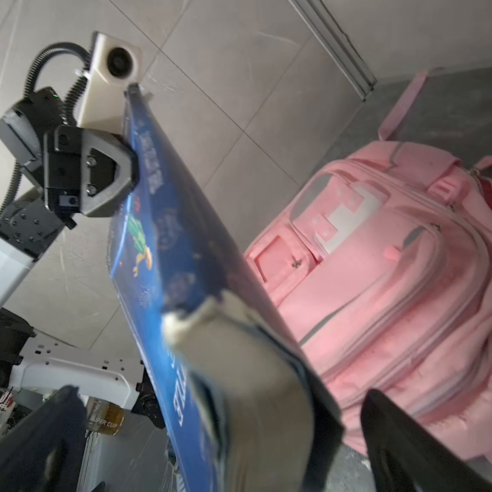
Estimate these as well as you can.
How far forward is the bag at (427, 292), measured from the fingertips along where the gripper points (millimetres)? Leave out the unit. -> 161
Find the left/right offset of the bag relative to the tips of the gripper. In millimetres, please. Leave out the unit. Positive means right. -> 202
